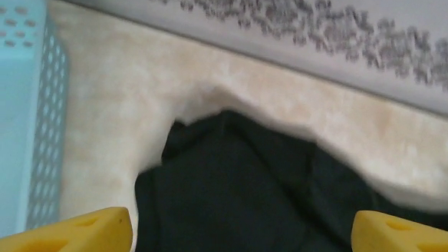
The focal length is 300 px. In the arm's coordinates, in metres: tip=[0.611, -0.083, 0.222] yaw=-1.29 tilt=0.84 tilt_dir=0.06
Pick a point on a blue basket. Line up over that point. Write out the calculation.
Blue basket: pixel (33, 188)
Where the gripper would land: (192, 225)
Offset right in the image ≈ -0.110 m
Offset up in the image ≈ 0.021 m
Image right, in the arm's axes = (cos(yaw), sin(yaw)) = (cos(-1.29), sin(-1.29)) = (0.277, -0.961)
Image up, in the arm's axes = (-sin(yaw), cos(yaw)) = (0.961, 0.277)
Move = offset right × image right + offset up × image up = -0.110 × (0.277, -0.961) + 0.021 × (0.961, 0.277) = (-0.010, 0.112) m
Goal = tip + move = (0.611, -0.083) + (-0.010, 0.112) = (0.601, 0.029) m
Length of the move = √((-0.010)² + 0.112²) = 0.112 m
Lined up before moving (within 0.02 m)? 0.112 ≥ 0.02, so no
